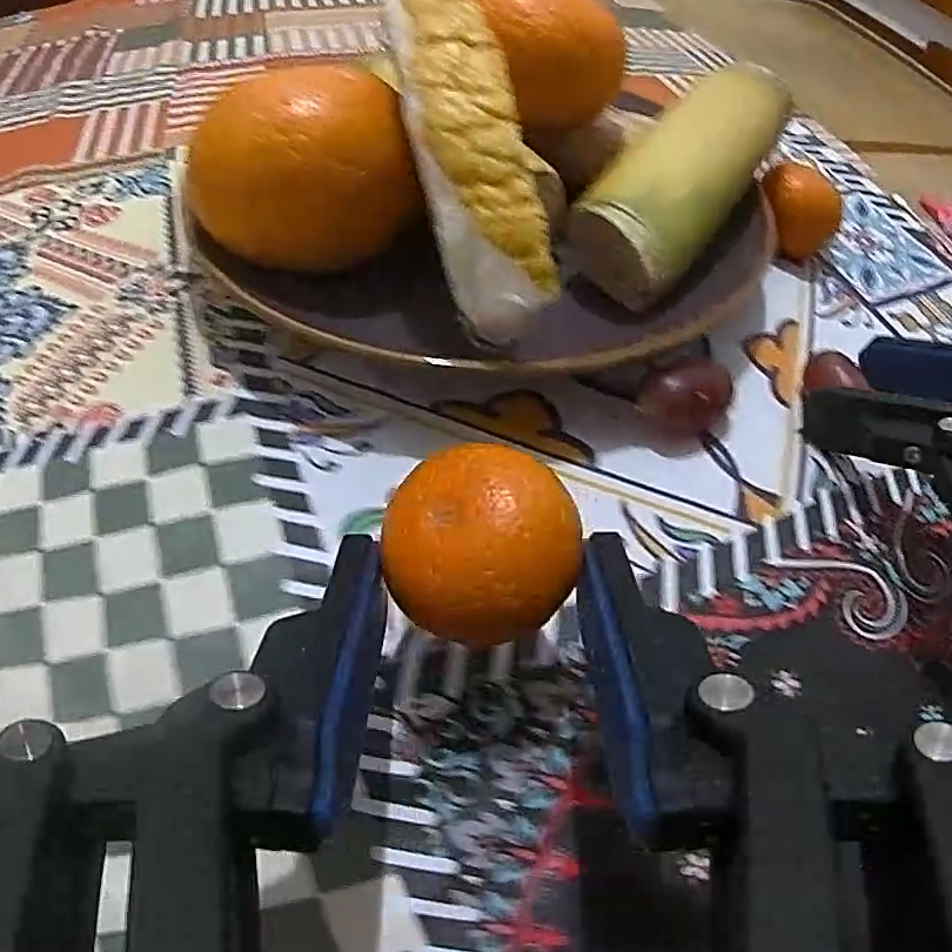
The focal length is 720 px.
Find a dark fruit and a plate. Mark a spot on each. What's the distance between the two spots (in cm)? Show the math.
Dark fruit: pixel (683, 402), depth ≈ 17.6 cm
Plate: pixel (389, 312), depth ≈ 19.5 cm
Offset in the image plane ≈ 7.9 cm
Depth offset = 19.5 − 17.6 = 1.9 cm
Distance = √(offset in the image plane² + depth offset²) = √(7.9² + 1.9²) = 8.1 cm
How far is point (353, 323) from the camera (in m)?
0.185
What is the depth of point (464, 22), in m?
0.160
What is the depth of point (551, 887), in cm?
10.4
